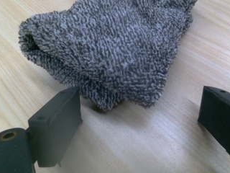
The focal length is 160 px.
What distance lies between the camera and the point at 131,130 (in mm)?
99

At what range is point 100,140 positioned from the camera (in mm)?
97

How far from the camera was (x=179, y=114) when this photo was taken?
0.10m

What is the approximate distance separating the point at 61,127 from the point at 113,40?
0.168 ft

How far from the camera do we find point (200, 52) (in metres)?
0.12

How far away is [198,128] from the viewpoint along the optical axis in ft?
0.32

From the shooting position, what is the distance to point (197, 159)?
0.09 m

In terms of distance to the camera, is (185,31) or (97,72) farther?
(185,31)

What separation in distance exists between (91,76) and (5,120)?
71 millimetres

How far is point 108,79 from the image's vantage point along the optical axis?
0.256ft

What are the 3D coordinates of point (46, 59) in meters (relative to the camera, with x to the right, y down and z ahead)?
(-0.039, -0.016, 0.093)

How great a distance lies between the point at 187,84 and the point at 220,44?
5.4 cm

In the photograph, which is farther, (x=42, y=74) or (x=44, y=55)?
(x=42, y=74)

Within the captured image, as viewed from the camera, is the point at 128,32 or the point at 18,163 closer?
the point at 18,163

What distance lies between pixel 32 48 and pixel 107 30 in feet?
0.15

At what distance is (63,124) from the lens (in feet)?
0.23

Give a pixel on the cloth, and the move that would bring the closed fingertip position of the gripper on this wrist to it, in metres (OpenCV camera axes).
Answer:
[110, 54], offset (-0.019, -0.023, -0.031)

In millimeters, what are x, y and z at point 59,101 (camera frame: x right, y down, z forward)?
(-25, 7, 72)
